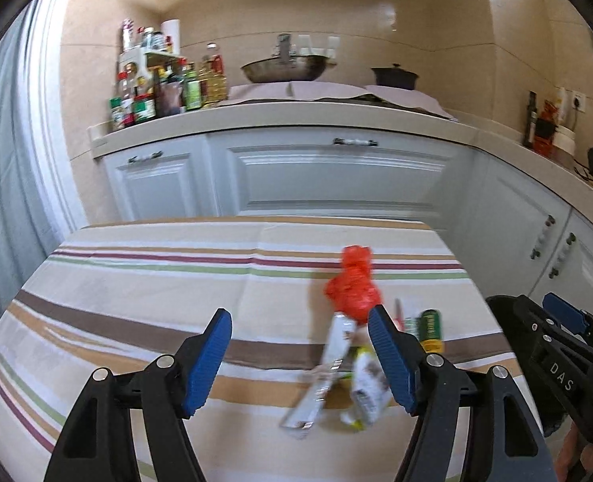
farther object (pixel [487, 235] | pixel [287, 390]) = pixel [487, 235]
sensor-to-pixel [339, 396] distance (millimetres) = 162
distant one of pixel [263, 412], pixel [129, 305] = pixel [129, 305]
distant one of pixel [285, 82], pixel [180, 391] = pixel [285, 82]
